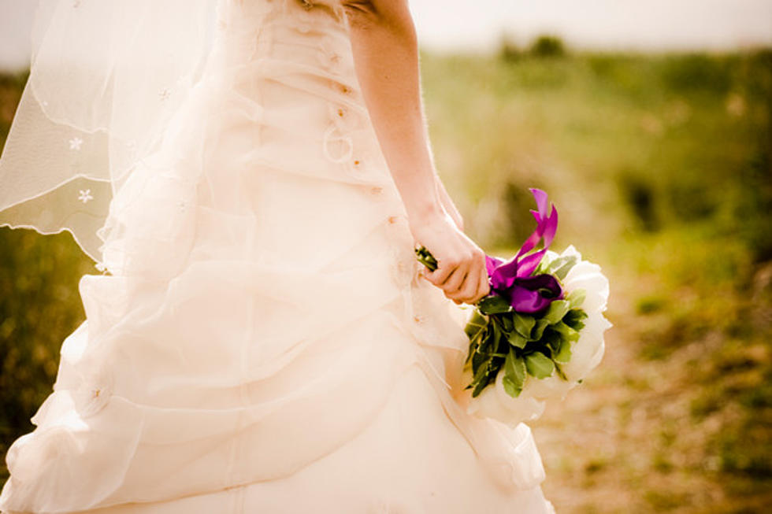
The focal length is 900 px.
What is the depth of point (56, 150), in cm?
100.6
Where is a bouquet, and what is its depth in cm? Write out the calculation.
Location: (532, 326)
Opposite edges: (506, 423), (553, 205)
Size in the image = sqrt((553 - 506)**2 + (423 - 205)**2) = 223 px
True size ~ 23.1 cm
Depth = focal length * true size / size in the image = 900 * 23.1 / 223 = 93.2 cm
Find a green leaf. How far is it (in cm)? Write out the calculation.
Location: (514, 374)
Opposite edges: (514, 349), (514, 397)
Size in the image = 397 - 349 = 48 px
True size ~ 5.0 cm
Depth = focal length * true size / size in the image = 900 * 5.0 / 48 = 93.8 cm
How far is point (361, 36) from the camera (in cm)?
88.6
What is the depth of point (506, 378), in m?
0.92
